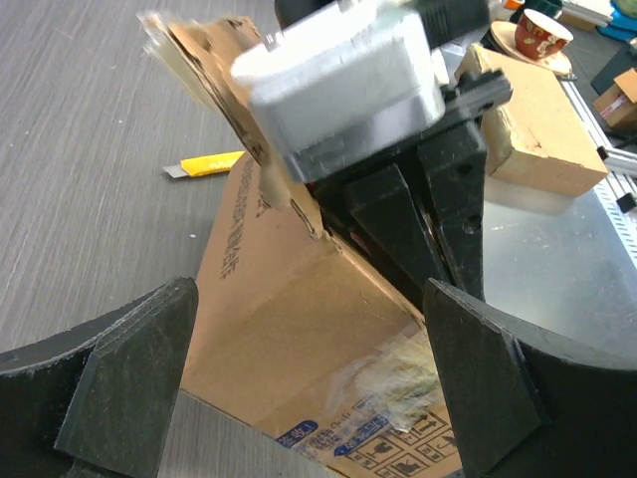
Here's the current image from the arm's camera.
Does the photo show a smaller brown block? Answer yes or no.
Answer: Yes.
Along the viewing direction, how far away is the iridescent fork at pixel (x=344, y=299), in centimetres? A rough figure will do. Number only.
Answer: Iridescent fork not found.
